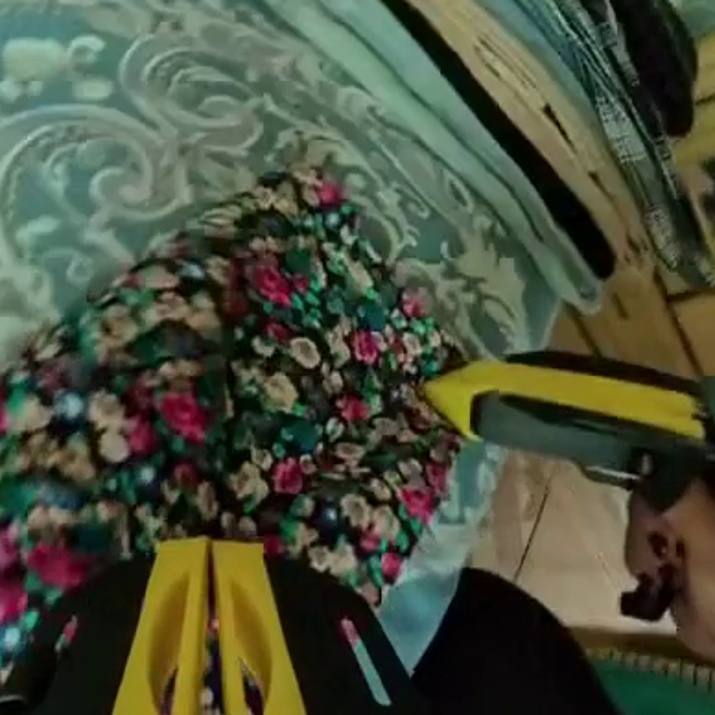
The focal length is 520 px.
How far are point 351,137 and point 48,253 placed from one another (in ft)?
0.71

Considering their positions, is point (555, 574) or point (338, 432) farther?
point (555, 574)

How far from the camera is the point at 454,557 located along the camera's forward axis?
0.28 meters

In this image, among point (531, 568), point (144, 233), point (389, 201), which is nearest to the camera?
point (144, 233)

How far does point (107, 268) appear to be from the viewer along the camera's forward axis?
0.21 metres

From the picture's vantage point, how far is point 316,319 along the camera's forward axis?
0.26 meters

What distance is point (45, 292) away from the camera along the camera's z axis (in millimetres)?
193

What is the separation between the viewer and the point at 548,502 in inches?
59.24

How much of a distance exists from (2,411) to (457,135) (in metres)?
0.38

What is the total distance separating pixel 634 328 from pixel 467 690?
1.43 meters

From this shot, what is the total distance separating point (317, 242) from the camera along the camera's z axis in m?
0.28

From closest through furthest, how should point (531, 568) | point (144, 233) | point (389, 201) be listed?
point (144, 233) < point (389, 201) < point (531, 568)

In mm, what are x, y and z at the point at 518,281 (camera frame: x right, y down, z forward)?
(125, -64, 417)

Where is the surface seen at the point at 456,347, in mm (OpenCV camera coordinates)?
(61, -8, 338)

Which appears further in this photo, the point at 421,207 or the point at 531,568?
the point at 531,568

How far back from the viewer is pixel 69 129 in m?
0.23

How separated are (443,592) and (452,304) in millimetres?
180

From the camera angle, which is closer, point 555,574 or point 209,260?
point 209,260

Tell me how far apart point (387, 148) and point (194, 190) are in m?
0.16

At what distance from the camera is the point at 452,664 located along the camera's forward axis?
26.4 cm

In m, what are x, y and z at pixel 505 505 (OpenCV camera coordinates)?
(0.409, 0.366, 1.363)

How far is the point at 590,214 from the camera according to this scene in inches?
16.37

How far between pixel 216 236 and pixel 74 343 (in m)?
0.09
